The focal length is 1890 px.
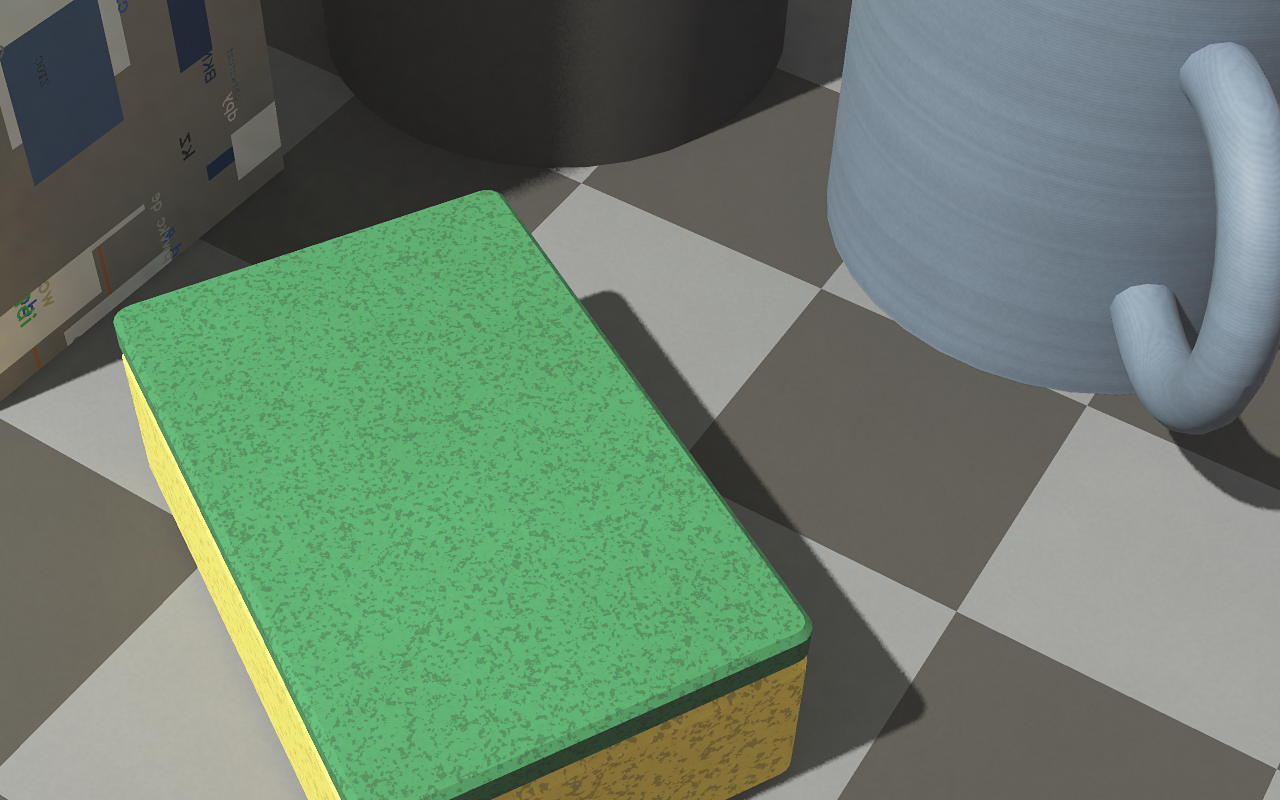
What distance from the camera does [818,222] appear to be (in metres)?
0.327

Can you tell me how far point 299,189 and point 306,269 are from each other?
6.4cm

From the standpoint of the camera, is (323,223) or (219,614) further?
(323,223)

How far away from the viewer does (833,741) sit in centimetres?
25.6

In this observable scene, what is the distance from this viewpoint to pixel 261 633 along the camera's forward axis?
231 millimetres

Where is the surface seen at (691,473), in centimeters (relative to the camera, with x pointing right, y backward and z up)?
(0.7, -24.5, -0.9)

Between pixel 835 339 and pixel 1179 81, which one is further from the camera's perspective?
pixel 835 339

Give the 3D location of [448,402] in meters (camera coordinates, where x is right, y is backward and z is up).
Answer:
(-0.025, -0.252, 0.000)

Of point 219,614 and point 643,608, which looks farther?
point 219,614

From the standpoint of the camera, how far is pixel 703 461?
0.950ft

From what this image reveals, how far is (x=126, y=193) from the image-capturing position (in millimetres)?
297

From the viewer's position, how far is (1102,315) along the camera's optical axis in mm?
289

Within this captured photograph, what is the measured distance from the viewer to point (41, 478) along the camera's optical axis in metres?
0.284

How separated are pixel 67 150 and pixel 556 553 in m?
0.104

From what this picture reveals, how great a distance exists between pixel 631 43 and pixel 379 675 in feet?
0.444

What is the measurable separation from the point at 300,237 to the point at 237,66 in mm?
31

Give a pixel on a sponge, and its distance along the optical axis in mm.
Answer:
(460,526), 238 mm

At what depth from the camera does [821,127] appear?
34.4cm
